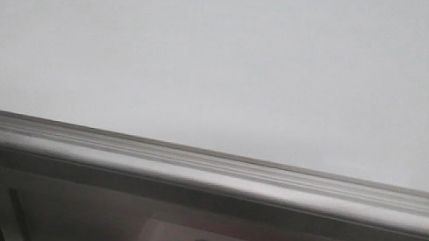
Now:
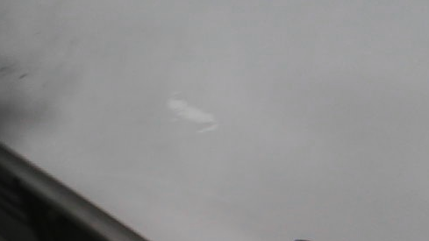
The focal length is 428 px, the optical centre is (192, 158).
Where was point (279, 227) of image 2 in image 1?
[52, 9]
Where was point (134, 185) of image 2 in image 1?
out of view
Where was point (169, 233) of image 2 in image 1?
out of view
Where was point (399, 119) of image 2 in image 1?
out of view
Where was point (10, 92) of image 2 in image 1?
out of view
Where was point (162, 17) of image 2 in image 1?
out of view
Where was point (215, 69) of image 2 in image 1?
out of view
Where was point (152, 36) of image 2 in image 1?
out of view
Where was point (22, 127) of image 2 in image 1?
out of view
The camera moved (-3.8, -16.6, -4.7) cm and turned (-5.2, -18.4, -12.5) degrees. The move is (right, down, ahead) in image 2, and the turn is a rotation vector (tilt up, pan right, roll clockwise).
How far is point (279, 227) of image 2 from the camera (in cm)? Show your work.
In image 1: (52, 9)
Lens distortion: small
Without the rotation = (52, 9) rotated by (5.2, 18.4, 12.5) degrees = (230, -41)
Shift in y = -41 - 227 = -268 px
Pixels from centre = -41 - 158 = -199 px
Depth = (focal length · move down - pixels from centre · move ahead) / shift = (428 · (-16.6) - (-199) · (-4.7)) / (-268) = (-7104.8 - 935.3) / (-268) = -8040.1 / (-268) = 30.0 cm
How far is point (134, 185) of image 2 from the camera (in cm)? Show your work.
In image 1: out of view, so can't triangulate
Estimated depth ≈ 36.2 cm
